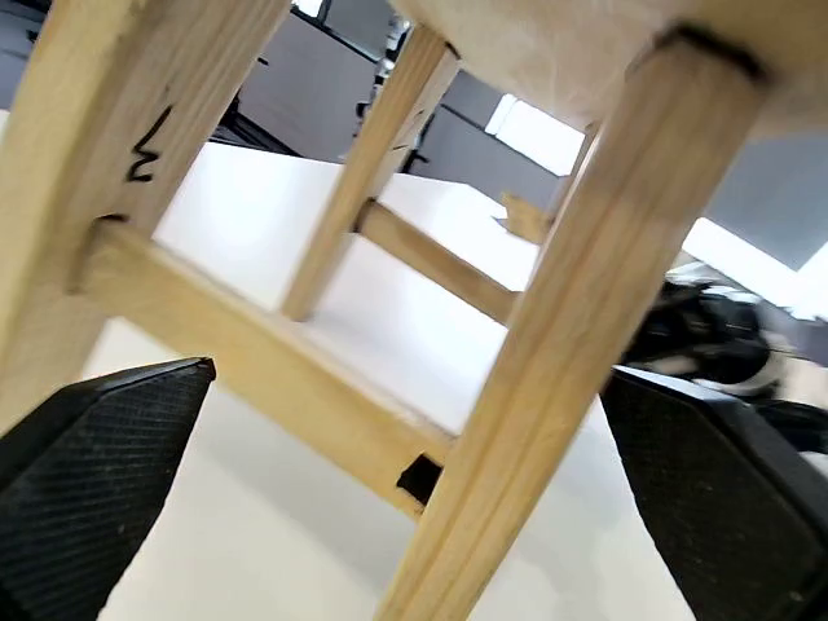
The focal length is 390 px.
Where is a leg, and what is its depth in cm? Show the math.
Pixel: (581, 322)
Opposite edges: (515, 310), (611, 365)
Span in the image = √((611 − 515)² + (365 − 310)²) = 111 px
Real span ≈ 2.2 cm
Distance from the camera = focal length × real span / span in the image = 390 × 2.2 / 111 = 7.7 cm
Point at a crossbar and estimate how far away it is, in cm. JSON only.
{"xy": [259, 374], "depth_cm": 10.9}
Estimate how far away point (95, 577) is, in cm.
6.2
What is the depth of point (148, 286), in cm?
11.1
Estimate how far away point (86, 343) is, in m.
0.117
